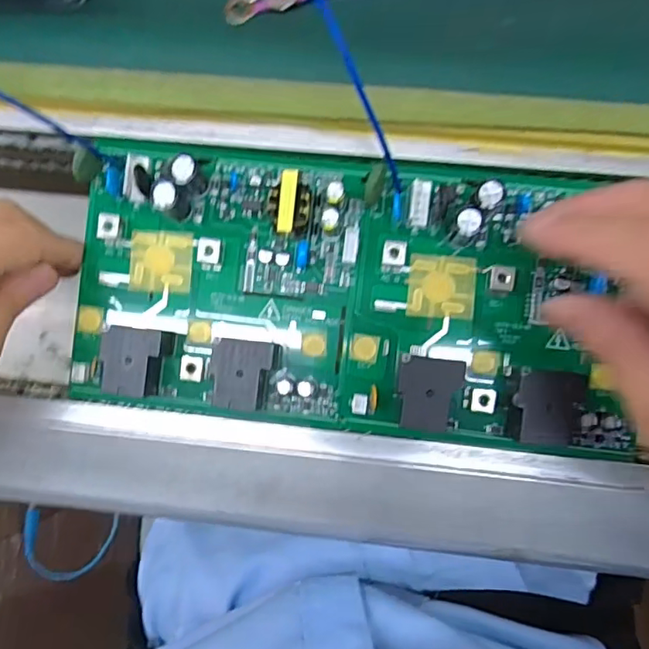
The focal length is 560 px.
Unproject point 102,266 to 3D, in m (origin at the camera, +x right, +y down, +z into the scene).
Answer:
(-0.106, -0.027, 0.262)

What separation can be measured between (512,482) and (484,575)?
0.425 feet

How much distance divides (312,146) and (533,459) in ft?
0.560

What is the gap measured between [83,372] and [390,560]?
200 millimetres

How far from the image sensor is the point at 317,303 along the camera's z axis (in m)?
0.258

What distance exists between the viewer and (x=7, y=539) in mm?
560

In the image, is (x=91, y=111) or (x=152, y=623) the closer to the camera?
(x=91, y=111)

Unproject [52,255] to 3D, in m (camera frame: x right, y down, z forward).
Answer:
(-0.120, -0.030, 0.241)

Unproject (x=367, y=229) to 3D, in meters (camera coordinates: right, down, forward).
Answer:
(0.020, -0.043, 0.260)

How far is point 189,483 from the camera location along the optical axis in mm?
244

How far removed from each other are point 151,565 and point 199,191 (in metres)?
0.287

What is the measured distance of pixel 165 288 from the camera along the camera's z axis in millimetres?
260

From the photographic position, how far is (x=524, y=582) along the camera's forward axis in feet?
1.140

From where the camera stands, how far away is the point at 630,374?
18.1 cm

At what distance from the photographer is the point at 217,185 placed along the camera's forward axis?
26.2 cm

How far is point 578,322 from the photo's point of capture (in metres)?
0.193

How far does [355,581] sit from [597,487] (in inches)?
4.59

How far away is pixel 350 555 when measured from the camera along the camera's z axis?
0.312 m

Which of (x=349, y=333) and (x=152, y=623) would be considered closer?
(x=349, y=333)

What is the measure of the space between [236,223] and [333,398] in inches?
3.68
